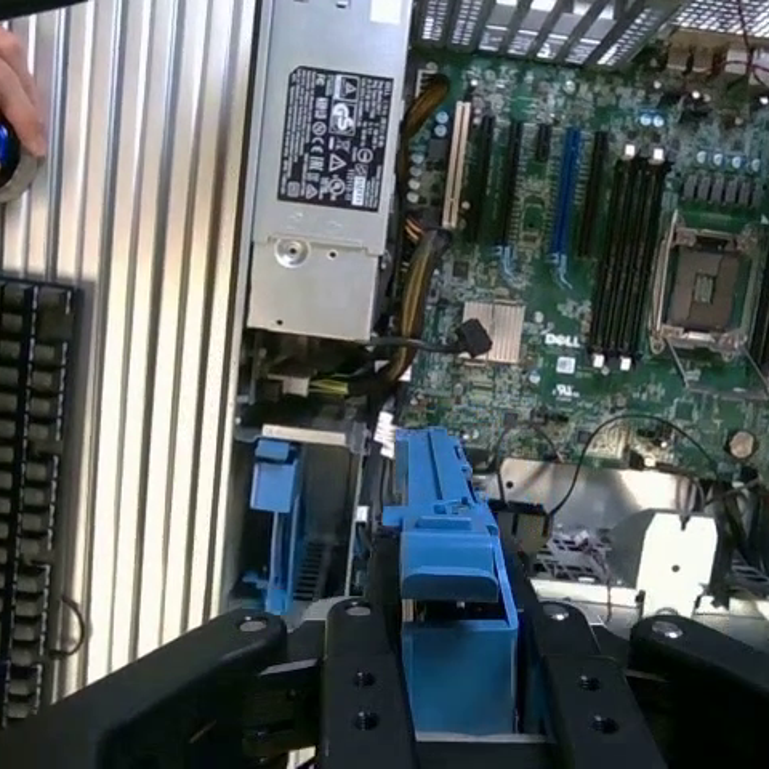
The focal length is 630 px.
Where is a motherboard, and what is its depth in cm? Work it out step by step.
Pixel: (636, 215)
Edge pixels: (602, 461), (637, 64)
Apparent span = sqrt((637 - 602)**2 + (461 - 64)**2) = 399 px
Physical span ~ 29.3 cm
Distance = focal length * physical span / apparent span = 630 * 29.3 / 399 = 46.3 cm
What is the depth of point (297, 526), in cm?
40.2
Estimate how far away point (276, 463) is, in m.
0.341
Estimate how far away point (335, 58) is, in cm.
30.3
